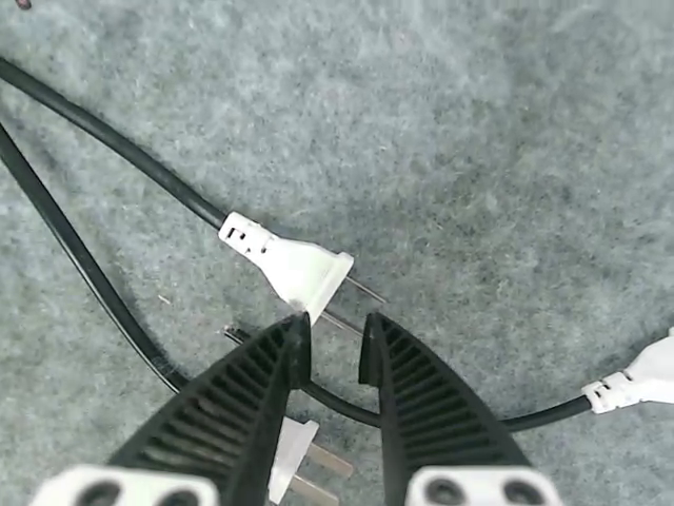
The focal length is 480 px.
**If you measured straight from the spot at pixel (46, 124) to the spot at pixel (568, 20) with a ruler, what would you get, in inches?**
6.4 in.

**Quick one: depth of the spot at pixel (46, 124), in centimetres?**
14.4 cm.

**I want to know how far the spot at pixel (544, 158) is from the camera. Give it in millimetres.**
154 mm.

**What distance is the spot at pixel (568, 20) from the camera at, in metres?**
0.149 m.

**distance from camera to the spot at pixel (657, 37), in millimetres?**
151 mm.

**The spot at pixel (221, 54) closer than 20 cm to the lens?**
Yes.

